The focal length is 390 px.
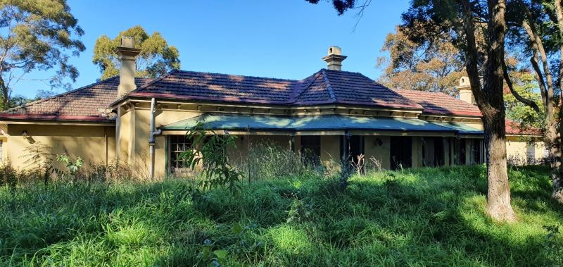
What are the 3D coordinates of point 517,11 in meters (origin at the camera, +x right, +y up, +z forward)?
(5.52, 2.84, 9.15)

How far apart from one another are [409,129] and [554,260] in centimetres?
989

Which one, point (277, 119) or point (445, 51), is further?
point (445, 51)

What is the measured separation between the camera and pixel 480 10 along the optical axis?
31.4 feet

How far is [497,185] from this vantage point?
6.26m

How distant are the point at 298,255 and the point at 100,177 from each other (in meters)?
5.84

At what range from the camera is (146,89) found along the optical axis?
523 inches

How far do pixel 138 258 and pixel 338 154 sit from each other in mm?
10652

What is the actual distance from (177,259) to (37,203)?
2.59 m

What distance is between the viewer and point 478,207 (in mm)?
6492

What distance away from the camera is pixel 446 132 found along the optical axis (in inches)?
603

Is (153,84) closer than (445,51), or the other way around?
(153,84)

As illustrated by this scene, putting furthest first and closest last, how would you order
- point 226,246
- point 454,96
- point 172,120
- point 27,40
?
point 454,96, point 27,40, point 172,120, point 226,246

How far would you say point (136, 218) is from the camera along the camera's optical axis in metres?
4.77

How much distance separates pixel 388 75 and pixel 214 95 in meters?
24.2

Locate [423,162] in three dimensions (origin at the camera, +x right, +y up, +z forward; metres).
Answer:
(5.88, -1.20, 16.23)

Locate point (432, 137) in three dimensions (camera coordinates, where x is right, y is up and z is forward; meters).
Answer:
(6.48, -0.18, 16.81)

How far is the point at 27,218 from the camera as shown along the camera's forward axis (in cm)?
456

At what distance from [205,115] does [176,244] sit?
10021 mm

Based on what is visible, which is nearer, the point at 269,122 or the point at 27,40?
the point at 269,122

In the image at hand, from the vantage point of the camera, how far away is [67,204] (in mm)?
5133

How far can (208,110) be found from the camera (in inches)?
560

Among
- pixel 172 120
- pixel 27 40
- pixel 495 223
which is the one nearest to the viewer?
pixel 495 223
